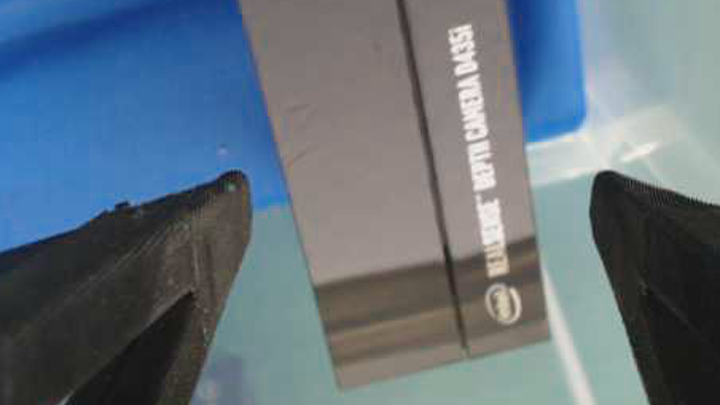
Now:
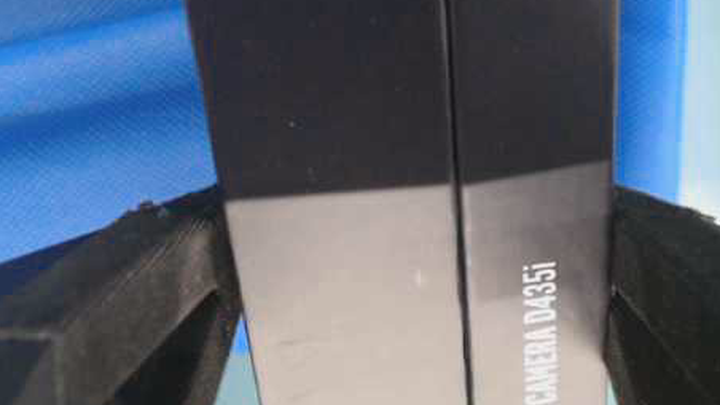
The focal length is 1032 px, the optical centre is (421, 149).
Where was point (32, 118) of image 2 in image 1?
[70, 25]
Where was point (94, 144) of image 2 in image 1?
[119, 42]
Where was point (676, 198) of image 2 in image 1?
[575, 54]
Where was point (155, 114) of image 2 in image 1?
[163, 14]
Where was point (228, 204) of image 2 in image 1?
moved
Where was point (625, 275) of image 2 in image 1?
on the gripper
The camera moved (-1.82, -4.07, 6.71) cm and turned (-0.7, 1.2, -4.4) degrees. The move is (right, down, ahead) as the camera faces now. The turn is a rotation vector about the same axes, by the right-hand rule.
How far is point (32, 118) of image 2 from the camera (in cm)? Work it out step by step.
Same point in image 1: (70, 25)
Lens distortion: small
With the camera's turn undone = (70, 25) rotated by (0.7, -1.2, 4.4) degrees = (56, -16)
Parallax in y = -16 - 118 = -134 px
Pixels from centre = -16 - 149 = -165 px
Depth = (focal length × move down - pixels from centre × move ahead) / parallax = (1032 × (-4.07) - (-165) × 6.71) / (-134) = (-4200.24 - (-1107.15)) / (-134) = -3093.09 / (-134) = 23.1 cm
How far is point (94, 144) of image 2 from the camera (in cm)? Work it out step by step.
Same point in image 1: (119, 42)
Lens distortion: small
With the camera's turn undone = (119, 42) rotated by (0.7, -1.2, 4.4) degrees = (105, 5)
Parallax in y = 5 - 144 = -139 px
Pixels from centre = 5 - 149 = -144 px
Depth = (focal length × move down - pixels from centre × move ahead) / parallax = (1032 × (-4.07) - (-144) × 6.71) / (-139) = (-4200.24 - (-966.24)) / (-139) = -3234 / (-139) = 23.3 cm
